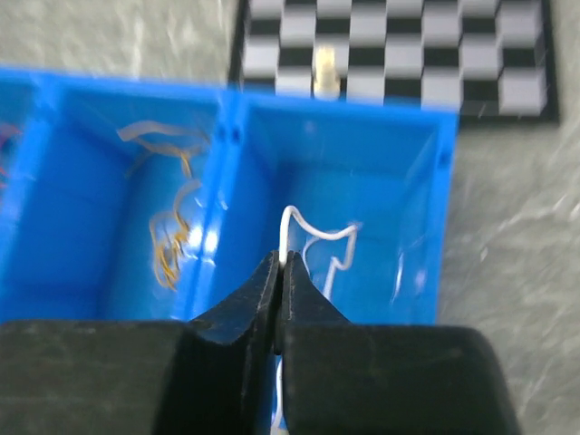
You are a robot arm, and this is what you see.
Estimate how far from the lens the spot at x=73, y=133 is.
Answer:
290 mm, roughly.
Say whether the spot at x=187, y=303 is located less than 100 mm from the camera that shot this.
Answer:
No
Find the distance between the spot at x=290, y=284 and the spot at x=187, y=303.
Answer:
It's about 144 mm.
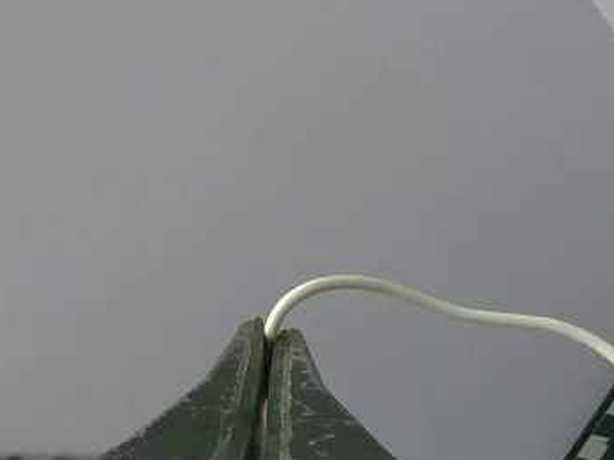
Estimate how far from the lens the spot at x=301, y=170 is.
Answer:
779 mm, roughly.
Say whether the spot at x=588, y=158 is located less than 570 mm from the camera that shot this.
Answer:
No
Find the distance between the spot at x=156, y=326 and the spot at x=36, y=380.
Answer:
It's about 124 mm.
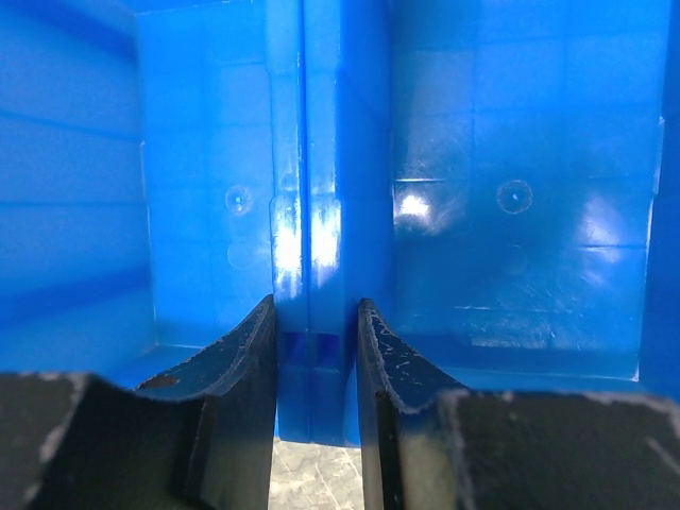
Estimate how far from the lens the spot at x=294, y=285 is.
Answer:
132 mm, roughly.
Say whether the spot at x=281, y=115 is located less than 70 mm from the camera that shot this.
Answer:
No
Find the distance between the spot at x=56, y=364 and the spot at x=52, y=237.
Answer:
It's about 60 mm.
